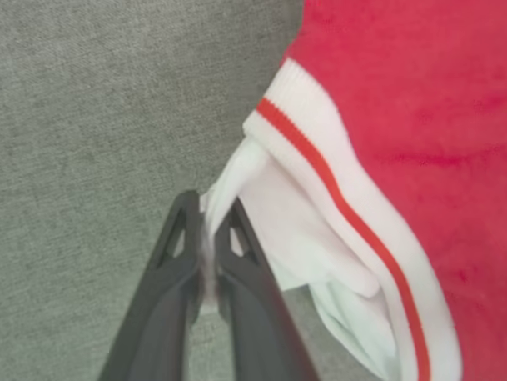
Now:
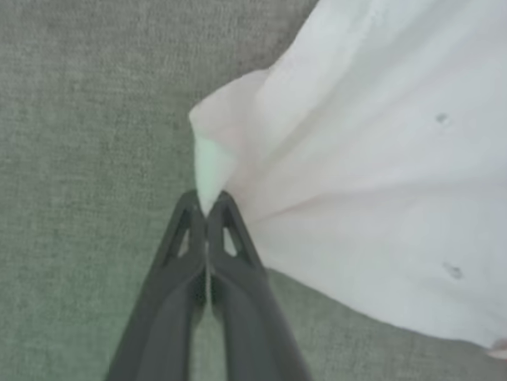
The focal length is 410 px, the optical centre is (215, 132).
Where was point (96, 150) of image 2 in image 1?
out of view
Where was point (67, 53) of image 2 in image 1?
out of view
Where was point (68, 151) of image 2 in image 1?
out of view
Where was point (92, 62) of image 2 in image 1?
out of view
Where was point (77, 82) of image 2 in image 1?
out of view
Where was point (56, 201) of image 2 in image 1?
out of view
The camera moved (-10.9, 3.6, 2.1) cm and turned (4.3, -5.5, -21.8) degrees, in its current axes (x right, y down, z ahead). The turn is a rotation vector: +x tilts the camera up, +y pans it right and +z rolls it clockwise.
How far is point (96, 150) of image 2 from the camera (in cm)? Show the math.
Same point in image 1: out of view, so can't triangulate
Depth ≈ 13.5 cm
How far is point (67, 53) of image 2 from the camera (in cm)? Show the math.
Same point in image 1: out of view, so can't triangulate
Depth ≈ 13.7 cm
